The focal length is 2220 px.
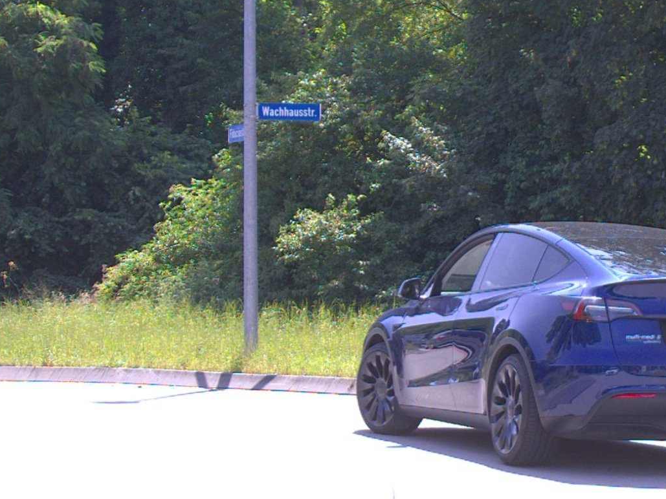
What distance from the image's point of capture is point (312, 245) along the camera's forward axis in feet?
118

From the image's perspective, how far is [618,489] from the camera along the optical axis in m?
13.0

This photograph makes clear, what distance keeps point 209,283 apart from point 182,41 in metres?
18.0

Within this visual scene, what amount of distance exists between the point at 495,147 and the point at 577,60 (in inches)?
85.6

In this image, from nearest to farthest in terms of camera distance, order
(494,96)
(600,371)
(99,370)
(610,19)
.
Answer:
(600,371), (99,370), (610,19), (494,96)

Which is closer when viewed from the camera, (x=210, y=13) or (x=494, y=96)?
(x=494, y=96)

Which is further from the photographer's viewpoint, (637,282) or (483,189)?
(483,189)

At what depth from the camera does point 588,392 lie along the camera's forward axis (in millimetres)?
13433

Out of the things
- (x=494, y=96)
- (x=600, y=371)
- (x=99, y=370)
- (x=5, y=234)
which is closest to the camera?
(x=600, y=371)

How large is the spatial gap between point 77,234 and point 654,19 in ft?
55.6

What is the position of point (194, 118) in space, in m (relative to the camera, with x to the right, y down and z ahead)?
(-3.50, -3.30, 56.26)

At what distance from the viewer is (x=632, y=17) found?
116 ft

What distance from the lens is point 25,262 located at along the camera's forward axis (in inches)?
1865

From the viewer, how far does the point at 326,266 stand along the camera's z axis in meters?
36.1

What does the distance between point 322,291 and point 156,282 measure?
14.7 ft

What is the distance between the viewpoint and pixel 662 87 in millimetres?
34221

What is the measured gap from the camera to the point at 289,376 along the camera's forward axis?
24486 millimetres

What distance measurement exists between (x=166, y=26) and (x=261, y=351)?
30923 millimetres

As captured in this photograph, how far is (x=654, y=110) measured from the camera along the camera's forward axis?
112 feet

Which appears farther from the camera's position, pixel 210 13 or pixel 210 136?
pixel 210 13

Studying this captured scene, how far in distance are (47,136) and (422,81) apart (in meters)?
11.7

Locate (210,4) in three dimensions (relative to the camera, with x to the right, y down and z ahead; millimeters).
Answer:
(-3078, -6103, 55687)

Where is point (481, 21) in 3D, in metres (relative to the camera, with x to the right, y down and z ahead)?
(2.88, -4.42, 43.01)
